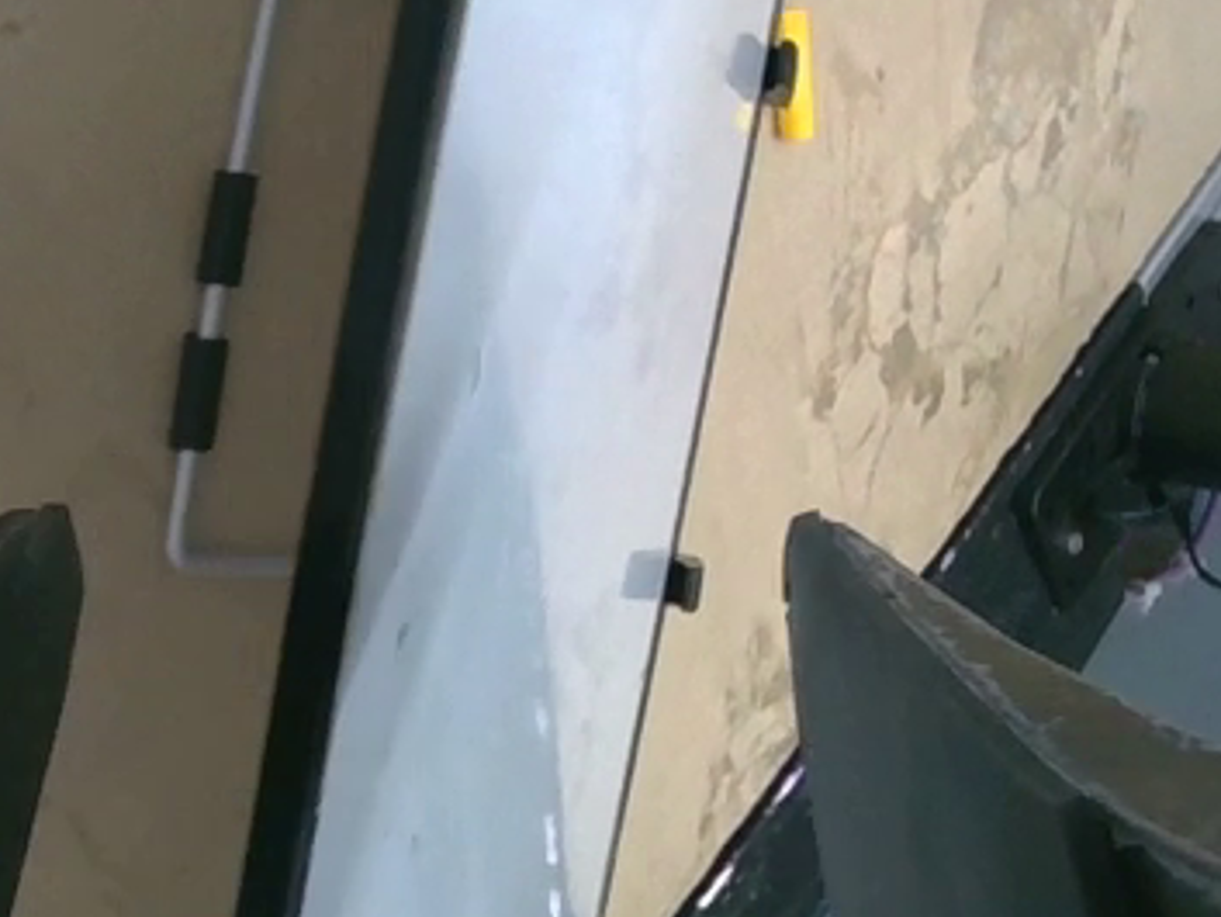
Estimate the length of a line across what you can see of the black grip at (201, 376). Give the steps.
Real size ≈ 2.7 cm
Edges: (190, 452), (207, 336)
Size in pixels = sqrt((207 - 190)^2 + (452 - 336)^2) = 117 px
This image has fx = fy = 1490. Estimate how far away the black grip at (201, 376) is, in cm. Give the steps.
Depth = focal length * real size / size in pixels = 1490 * 2.7 / 117 = 34.4 cm
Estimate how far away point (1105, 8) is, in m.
0.61
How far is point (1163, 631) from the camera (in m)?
0.72
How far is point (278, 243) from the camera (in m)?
0.35
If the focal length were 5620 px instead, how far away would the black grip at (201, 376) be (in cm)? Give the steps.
Depth = focal length * real size / size in pixels = 5620 * 2.7 / 117 = 129.7 cm
